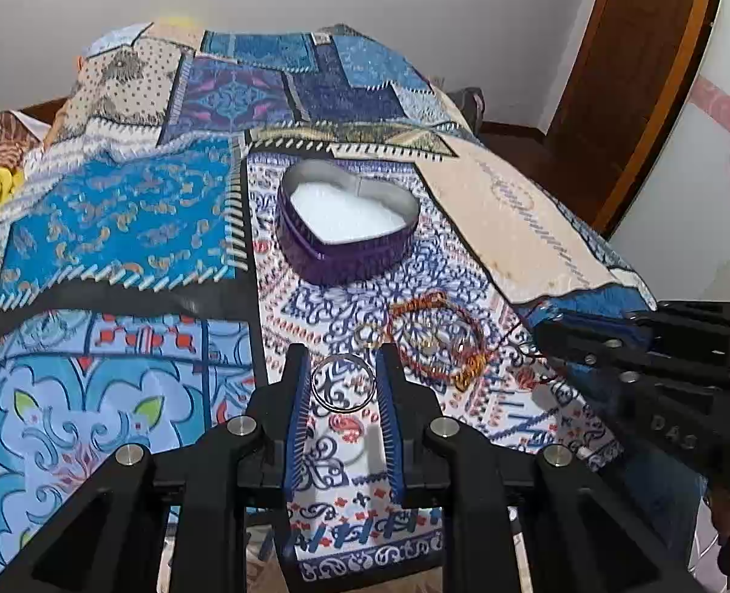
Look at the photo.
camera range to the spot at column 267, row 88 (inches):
21.1
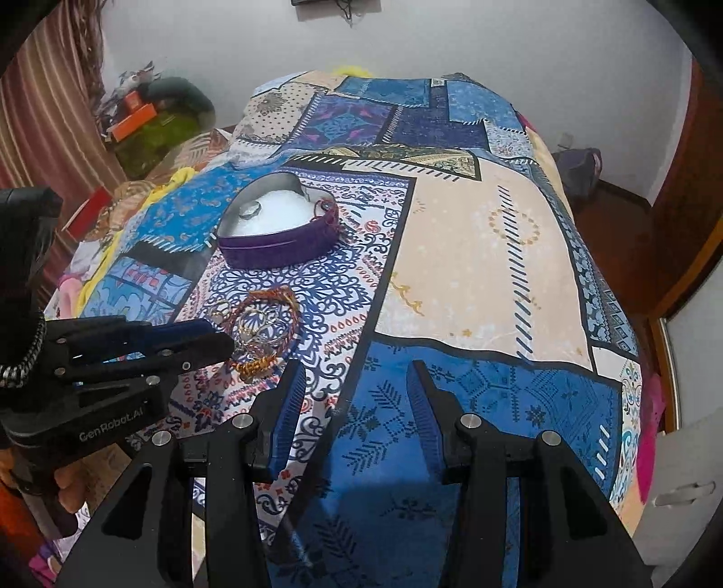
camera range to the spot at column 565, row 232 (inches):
8.8
